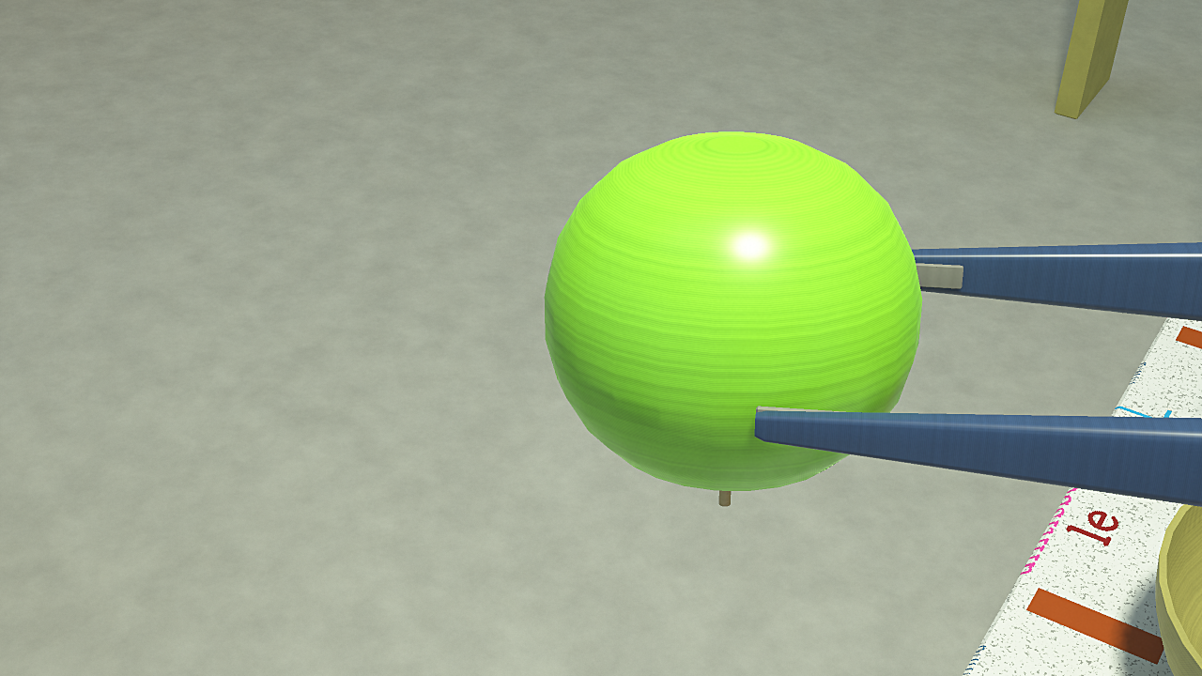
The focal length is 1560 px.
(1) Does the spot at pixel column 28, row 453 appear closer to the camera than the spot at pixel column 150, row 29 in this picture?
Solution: Yes
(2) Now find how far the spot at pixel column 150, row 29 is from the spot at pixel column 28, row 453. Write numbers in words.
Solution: Four feet
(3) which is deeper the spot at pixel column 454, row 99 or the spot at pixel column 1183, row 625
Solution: The spot at pixel column 454, row 99
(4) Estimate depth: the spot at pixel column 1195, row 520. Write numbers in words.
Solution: Two feet
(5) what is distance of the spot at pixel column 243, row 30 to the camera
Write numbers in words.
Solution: Ten feet
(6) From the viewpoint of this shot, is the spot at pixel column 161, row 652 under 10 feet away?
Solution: Yes
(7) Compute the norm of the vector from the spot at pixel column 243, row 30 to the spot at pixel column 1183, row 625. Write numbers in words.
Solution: Nine feet
